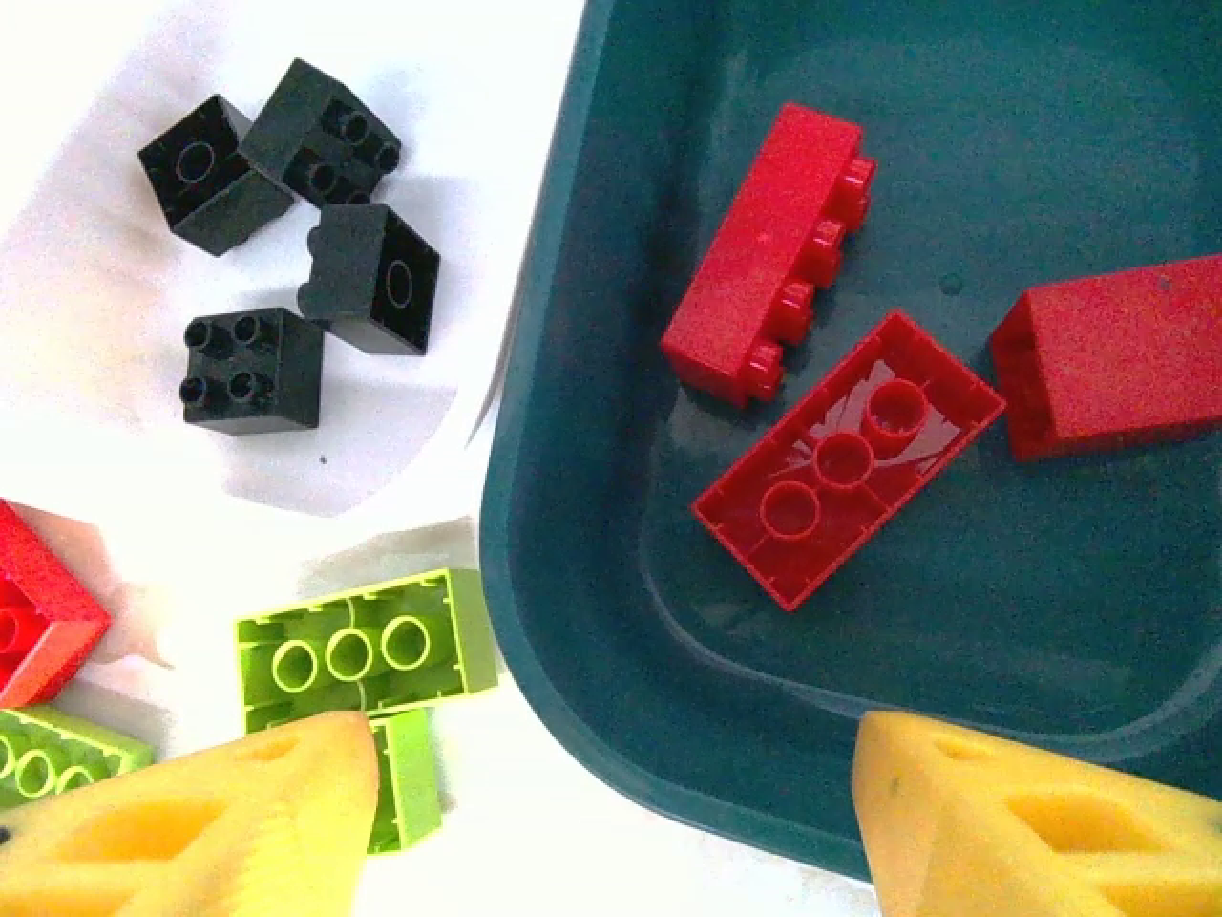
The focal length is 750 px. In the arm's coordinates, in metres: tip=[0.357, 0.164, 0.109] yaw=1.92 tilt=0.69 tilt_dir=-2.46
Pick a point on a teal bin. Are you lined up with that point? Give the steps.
Teal bin: pixel (554, 478)
Spot straight below the gripper: (706, 690)
Offset right in the image: about -0.023 m
Offset up in the image: about 0.044 m
Image right, in the arm's axes = (cos(yaw), sin(yaw)) = (cos(1.92), sin(1.92)) = (-0.342, 0.940)
Image up, in the arm's axes = (-sin(yaw), cos(yaw)) = (-0.940, -0.342)
Move = offset right * image right + offset up * image up = -0.023 * (-0.342, 0.940) + 0.044 * (-0.940, -0.342) = (-0.033, -0.037) m
Target = tip + move = (0.357, 0.164) + (-0.033, -0.037) = (0.324, 0.127) m
Length of the move = sqrt((-0.033)^2 + (-0.037)^2) = 0.050 m
Lined up (within 0.02 m)? 0.050 >= 0.02, so no
